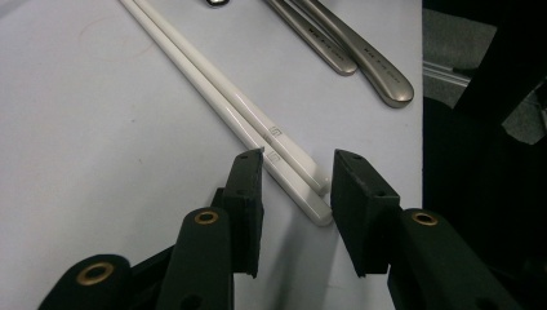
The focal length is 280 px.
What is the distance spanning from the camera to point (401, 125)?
0.135 metres

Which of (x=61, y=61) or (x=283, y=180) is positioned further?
(x=61, y=61)

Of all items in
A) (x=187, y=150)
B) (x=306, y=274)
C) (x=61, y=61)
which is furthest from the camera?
(x=61, y=61)

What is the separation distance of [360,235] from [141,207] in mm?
79

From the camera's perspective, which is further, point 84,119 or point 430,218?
point 84,119

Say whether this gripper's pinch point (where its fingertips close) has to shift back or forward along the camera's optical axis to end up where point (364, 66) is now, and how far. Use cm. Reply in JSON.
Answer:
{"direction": "forward", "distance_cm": 3.6}

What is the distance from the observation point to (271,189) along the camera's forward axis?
0.112 m

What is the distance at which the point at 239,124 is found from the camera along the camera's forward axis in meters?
0.123

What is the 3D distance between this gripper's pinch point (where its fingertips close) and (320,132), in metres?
0.026

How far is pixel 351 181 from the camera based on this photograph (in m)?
0.074

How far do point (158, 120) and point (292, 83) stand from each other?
68mm

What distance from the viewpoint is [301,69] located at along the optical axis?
0.150 meters

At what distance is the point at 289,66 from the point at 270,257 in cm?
9.9

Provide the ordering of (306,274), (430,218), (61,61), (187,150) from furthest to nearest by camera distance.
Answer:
(61,61)
(187,150)
(306,274)
(430,218)

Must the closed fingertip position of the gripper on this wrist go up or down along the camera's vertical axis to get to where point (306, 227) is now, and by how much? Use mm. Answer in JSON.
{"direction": "down", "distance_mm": 21}

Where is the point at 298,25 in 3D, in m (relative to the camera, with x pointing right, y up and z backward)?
(0.015, 0.076, -0.163)

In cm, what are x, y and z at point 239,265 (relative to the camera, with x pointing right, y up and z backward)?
(-0.8, -2.8, -7.1)

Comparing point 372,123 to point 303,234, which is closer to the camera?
point 303,234

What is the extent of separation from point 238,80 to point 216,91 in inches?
0.60

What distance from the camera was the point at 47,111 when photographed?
122mm

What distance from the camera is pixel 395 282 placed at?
0.063 metres

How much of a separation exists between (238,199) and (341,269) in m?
0.052

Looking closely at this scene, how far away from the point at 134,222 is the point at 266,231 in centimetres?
4.8

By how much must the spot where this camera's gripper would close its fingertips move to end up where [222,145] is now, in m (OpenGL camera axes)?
(-0.032, 0.011, -0.008)

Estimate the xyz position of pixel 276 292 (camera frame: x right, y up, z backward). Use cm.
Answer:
(0.1, -4.6, -9.2)

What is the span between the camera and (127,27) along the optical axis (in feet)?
0.511

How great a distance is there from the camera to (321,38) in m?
0.159
